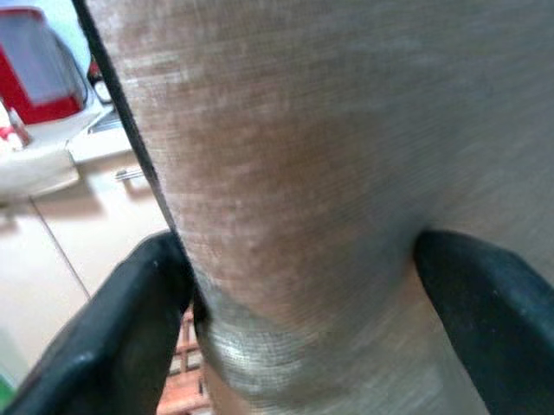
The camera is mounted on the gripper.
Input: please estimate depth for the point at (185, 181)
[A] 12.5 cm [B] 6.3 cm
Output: [B]
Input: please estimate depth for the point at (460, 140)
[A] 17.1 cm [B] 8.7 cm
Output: [B]
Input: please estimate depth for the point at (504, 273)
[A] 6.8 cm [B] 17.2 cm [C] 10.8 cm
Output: [A]
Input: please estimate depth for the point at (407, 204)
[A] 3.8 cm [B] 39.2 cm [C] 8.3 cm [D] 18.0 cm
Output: [C]
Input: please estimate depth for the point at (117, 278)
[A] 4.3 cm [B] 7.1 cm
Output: [B]
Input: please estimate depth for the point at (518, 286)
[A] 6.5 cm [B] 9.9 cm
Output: [A]
